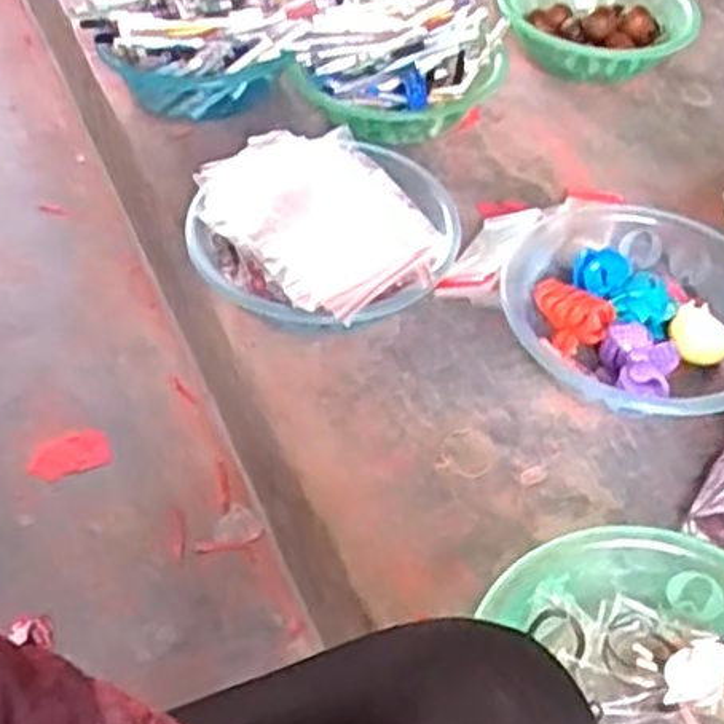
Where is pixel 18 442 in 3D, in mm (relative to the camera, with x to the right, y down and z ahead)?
(-357, 83, 1019)

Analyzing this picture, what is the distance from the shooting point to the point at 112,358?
3.593 ft

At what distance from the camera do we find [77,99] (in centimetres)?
138.7

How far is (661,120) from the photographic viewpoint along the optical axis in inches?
43.04

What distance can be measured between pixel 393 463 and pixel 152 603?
302mm

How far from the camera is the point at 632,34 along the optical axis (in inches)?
44.56

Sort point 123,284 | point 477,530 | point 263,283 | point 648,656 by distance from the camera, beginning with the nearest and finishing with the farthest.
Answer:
point 648,656 < point 477,530 < point 263,283 < point 123,284

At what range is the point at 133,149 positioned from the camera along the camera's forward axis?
3.645 ft

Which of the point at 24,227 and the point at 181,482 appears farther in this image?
the point at 24,227

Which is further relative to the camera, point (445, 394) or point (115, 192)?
point (115, 192)

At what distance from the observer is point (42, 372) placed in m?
1.078

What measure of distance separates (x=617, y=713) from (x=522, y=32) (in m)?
0.746

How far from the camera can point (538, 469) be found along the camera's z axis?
78.1 cm

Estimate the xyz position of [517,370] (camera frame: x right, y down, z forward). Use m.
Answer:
(0.134, 0.008, 0.842)

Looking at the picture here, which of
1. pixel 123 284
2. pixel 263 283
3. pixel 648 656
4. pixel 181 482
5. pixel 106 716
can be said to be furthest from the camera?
pixel 123 284

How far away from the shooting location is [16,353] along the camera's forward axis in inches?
43.00

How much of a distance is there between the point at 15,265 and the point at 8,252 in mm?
23

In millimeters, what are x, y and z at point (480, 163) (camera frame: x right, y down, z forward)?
(123, -206, 1007)

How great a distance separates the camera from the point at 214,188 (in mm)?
860

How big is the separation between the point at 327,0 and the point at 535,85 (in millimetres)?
244

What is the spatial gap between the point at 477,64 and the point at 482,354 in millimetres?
342

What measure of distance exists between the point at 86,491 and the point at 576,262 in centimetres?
52.8

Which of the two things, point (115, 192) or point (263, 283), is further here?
point (115, 192)
